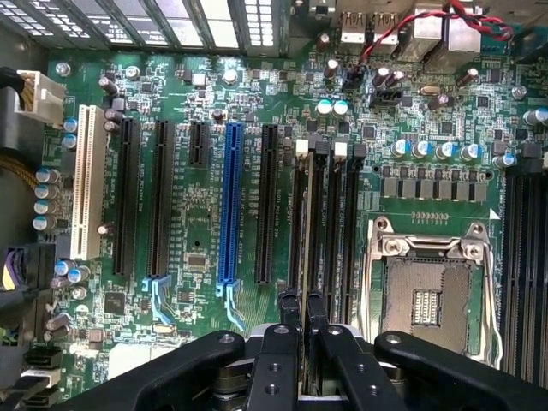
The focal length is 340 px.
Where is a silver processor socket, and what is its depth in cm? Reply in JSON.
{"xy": [425, 299], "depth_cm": 19.4}
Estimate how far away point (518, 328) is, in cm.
19.4
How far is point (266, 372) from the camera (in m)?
0.084
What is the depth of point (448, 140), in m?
0.197
